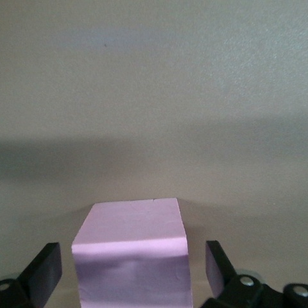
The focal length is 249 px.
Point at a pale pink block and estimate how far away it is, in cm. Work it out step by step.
Pixel: (131, 234)
Opposite edges: (74, 259), (188, 252)
Size in the image = √((188 − 74)² + (259 − 252)²) = 114 px
Real size ≈ 5.8 cm
Depth = focal length × real size / size in the image = 249 × 5.8 / 114 = 12.7 cm
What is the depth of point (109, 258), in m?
0.126
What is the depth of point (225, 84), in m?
0.167
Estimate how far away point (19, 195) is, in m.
0.185
